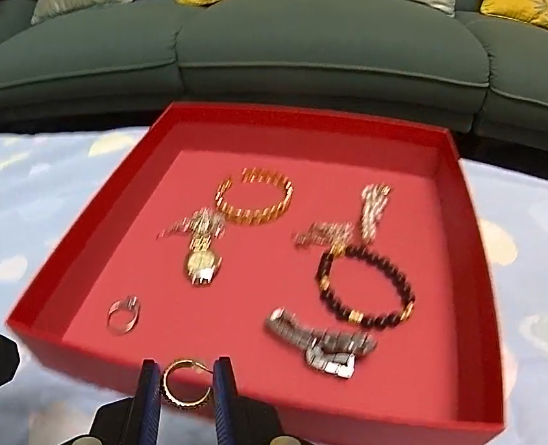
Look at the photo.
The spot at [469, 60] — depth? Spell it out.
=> seventy-four centimetres
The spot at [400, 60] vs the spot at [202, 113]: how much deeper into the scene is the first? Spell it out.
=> forty-three centimetres
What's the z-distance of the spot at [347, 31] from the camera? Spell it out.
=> seventy-eight centimetres
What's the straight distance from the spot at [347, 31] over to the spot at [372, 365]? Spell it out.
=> seventy-six centimetres
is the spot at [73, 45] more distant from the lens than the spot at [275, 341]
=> yep
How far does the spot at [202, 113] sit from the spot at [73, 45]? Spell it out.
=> seventy-seven centimetres
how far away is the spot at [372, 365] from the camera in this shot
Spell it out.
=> twenty centimetres
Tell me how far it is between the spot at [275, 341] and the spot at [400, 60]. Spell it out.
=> seventy-three centimetres
